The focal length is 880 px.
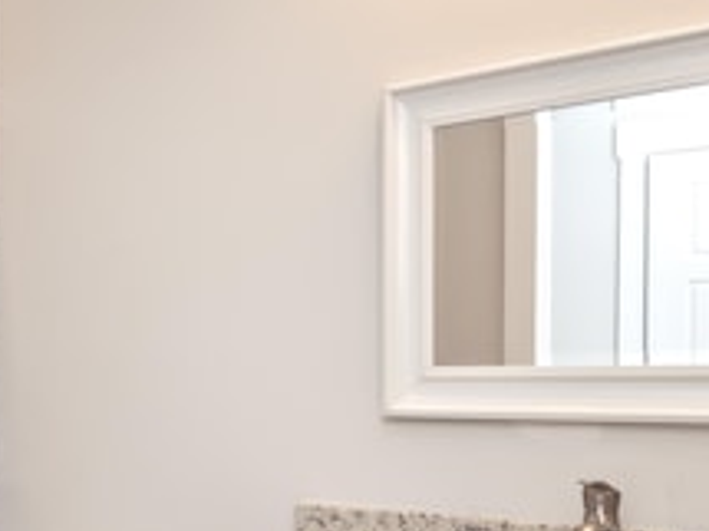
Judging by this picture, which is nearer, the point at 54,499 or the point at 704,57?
the point at 704,57

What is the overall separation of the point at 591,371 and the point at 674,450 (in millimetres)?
151

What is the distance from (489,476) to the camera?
1.45m

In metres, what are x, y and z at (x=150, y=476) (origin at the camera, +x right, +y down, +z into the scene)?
(-0.40, 0.41, 1.65)

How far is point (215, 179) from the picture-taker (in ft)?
5.45

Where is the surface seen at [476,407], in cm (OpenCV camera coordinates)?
(17, 23, 145)

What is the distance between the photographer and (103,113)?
1767 mm

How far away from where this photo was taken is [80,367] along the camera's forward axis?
1.73 meters

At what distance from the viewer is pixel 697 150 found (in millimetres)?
1429

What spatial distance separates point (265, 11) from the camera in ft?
5.48

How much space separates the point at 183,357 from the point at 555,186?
68cm

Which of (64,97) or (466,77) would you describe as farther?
(64,97)

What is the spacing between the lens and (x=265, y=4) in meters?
1.67

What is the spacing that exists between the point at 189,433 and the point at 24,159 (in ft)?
2.32

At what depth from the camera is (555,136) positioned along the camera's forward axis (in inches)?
58.9

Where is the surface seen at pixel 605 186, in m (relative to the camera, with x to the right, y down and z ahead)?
(0.34, -0.10, 1.47)

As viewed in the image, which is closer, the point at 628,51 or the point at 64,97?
the point at 628,51

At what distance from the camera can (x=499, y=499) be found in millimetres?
1435

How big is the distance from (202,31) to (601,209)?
77 centimetres

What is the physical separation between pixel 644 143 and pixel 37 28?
46.8 inches

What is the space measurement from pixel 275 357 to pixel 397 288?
248 millimetres
